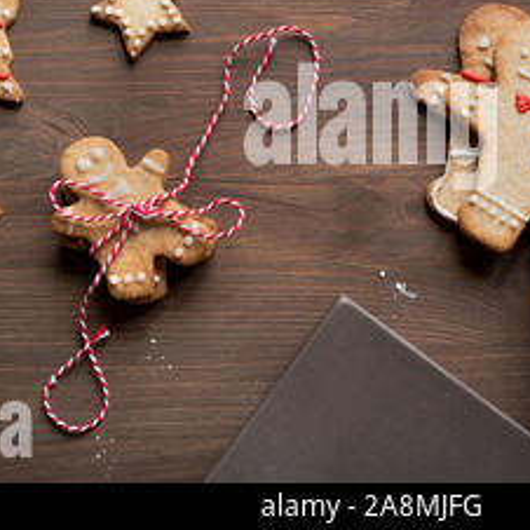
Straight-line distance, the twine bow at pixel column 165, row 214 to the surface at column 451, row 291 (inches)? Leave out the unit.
5.8
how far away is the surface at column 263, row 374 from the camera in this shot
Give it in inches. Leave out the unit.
29.2
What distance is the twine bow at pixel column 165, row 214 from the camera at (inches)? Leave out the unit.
28.7
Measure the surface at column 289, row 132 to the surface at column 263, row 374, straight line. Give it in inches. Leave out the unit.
4.8
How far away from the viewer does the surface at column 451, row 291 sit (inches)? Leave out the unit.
29.6
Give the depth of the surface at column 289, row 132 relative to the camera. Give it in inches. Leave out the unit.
30.0
